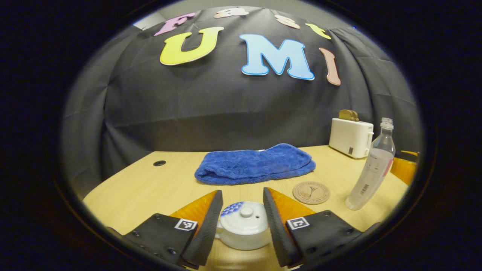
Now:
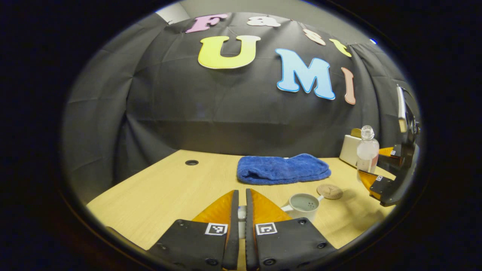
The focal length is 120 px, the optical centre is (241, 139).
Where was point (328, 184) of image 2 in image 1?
[311, 181]
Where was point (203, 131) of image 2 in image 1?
[171, 130]
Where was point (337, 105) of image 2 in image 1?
[319, 87]
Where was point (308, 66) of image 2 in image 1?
[278, 47]
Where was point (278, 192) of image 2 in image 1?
[239, 194]
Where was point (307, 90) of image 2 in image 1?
[278, 72]
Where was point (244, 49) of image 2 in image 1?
[204, 40]
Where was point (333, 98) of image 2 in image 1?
[312, 78]
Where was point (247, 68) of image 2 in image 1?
[209, 59]
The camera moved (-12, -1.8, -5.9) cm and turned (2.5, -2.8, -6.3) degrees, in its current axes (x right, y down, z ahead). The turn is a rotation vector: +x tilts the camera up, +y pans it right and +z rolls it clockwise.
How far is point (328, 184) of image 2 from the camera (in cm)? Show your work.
Same point in image 1: (311, 181)
Lens distortion: too large to triangulate
Depth by eye ≈ 31.6 cm
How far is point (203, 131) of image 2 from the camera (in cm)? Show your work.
Same point in image 1: (171, 130)
Lens distortion: too large to triangulate
Depth by eye ≈ 60.0 cm
